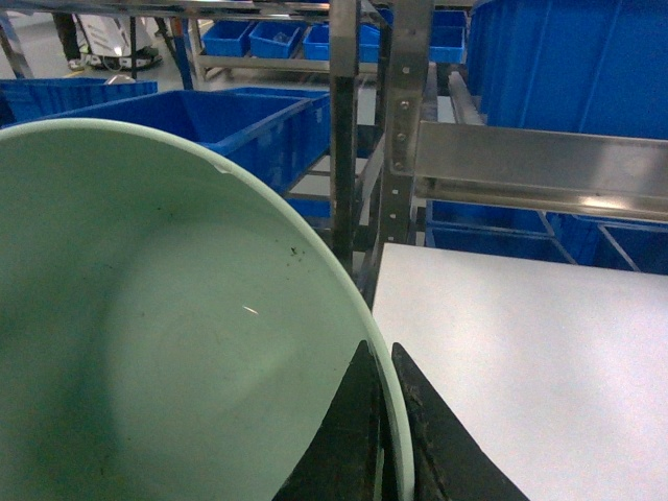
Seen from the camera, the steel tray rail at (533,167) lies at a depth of 52.0 cm.
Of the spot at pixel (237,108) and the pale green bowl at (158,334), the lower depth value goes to the pale green bowl at (158,334).
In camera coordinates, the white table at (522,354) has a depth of 47.0 cm.
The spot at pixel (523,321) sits 50.9 cm from the camera.
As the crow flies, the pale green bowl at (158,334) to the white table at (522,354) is 44.3 cm.
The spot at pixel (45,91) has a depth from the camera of 107.0 cm.
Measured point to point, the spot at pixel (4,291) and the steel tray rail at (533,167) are 54.0 cm apart.
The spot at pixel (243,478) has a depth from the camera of 11.1 cm.
